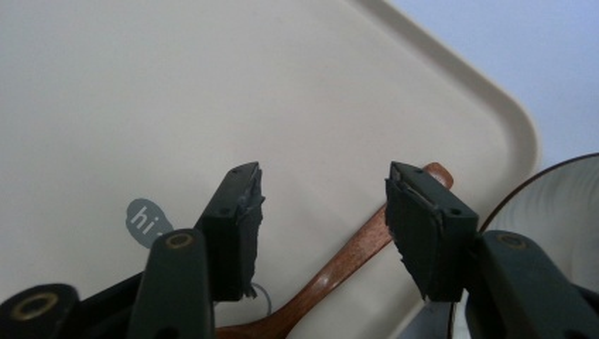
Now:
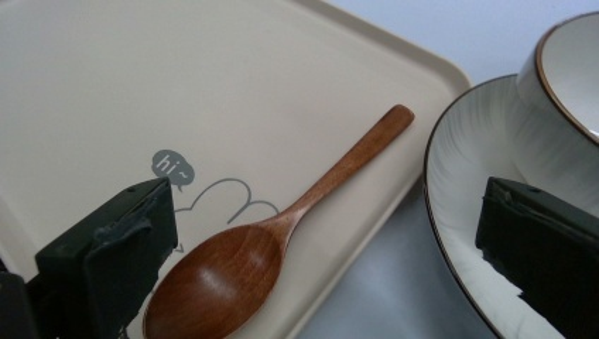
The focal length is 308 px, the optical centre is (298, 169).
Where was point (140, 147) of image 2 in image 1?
[113, 192]
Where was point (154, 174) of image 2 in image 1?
[129, 232]
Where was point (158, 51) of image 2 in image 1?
[137, 43]
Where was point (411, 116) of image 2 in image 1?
[450, 181]
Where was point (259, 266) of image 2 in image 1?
out of view
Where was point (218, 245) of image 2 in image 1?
out of view
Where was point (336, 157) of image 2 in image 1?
[347, 230]
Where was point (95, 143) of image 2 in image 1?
[61, 180]
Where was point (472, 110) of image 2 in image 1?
[534, 200]
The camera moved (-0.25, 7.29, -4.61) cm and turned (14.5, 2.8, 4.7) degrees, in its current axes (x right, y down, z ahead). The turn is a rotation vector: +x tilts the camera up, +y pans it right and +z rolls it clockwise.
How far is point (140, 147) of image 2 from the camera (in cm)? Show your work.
Same point in image 1: (113, 192)
Lens distortion: small
Corrected for the turn = (113, 192) rotated by (-14.5, -2.8, -4.7) degrees = (86, 293)
Shift in y = 293 − 147 = 146 px
Pixels from centre = 293 − 169 = 124 px
Depth = (focal length × move down − pixels from centre × move ahead) ÷ shift = (308 × 7.29 − 124 × (-4.61)) ÷ 146 = (2245.32 − (-571.64)) ÷ 146 = 2816.96 ÷ 146 = 19.3 cm
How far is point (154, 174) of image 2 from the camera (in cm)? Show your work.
Same point in image 1: (129, 232)
Lens distortion: small
Corrected for the turn = (129, 232) rotated by (-14.5, -2.8, -4.7) degrees = (101, 340)
Shift in y = 340 − 174 = 166 px
Pixels from centre = 340 − 169 = 171 px
Depth = (focal length × move down − pixels from centre × move ahead) ÷ shift = (308 × 7.29 − 171 × (-4.61)) ÷ 166 = (2245.32 − (-788.31)) ÷ 166 = 3033.63 ÷ 166 = 18.3 cm
